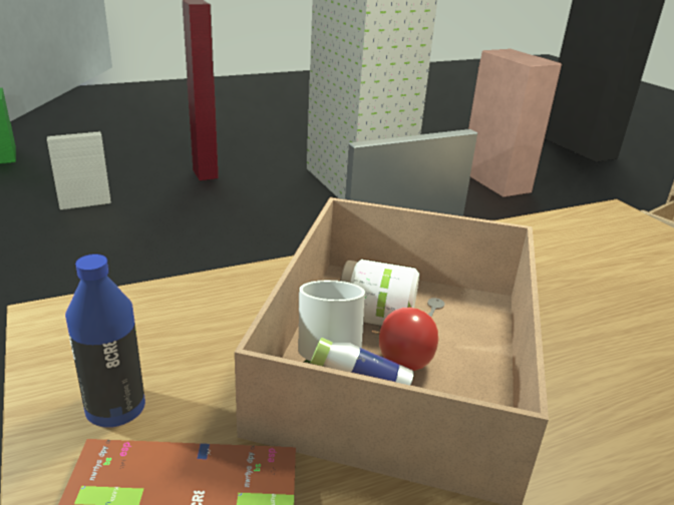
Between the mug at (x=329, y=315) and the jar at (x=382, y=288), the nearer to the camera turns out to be the mug.
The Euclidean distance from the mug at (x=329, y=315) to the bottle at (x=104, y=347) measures 24.1 centimeters.
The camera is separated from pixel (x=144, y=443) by 62.4 centimeters.
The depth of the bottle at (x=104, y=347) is 61.0 centimeters.
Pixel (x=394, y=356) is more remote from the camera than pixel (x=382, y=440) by 13.0 centimeters.
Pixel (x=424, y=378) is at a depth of 76.8 centimeters.
